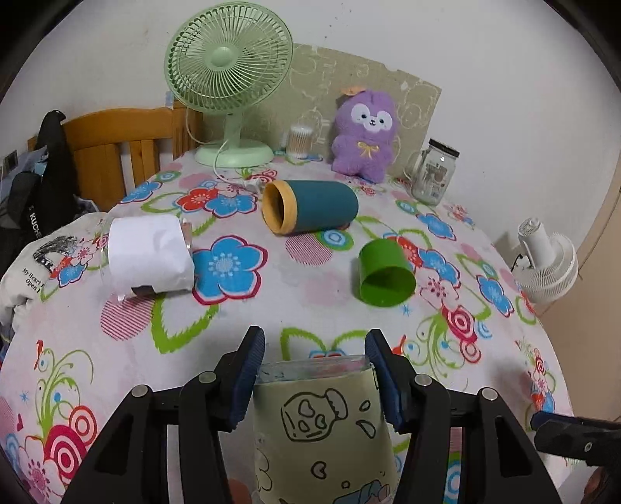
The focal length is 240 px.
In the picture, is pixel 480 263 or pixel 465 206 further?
pixel 465 206

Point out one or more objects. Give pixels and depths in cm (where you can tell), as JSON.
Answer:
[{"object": "table", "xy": [248, 310], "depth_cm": 19.0}, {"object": "wooden chair", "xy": [98, 171]}, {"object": "green cup", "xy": [384, 273]}, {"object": "white fan", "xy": [547, 268]}, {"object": "white-wrapped glass cup", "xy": [150, 254]}, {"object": "purple plush", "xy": [367, 136], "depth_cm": 42.3}]

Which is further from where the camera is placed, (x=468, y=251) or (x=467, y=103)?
(x=467, y=103)

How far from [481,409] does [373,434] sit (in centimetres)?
4.1

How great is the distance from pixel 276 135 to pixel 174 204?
0.349 m

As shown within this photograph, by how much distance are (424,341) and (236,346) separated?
16.6cm

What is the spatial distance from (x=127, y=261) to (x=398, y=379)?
0.177 meters

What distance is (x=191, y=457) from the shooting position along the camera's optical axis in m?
0.043

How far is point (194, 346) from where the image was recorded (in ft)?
0.510

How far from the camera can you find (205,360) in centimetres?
15.0

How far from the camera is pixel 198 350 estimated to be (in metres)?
0.154

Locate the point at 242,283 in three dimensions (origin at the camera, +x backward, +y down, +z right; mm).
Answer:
(-210, 12, -63)

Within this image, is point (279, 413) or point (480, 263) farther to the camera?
point (480, 263)

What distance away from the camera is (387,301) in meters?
0.226

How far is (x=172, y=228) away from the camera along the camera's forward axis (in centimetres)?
15.2

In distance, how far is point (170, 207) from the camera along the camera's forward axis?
0.277 m

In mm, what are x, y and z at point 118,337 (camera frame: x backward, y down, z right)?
(-139, 54, -156)

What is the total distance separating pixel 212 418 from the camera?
6.3cm
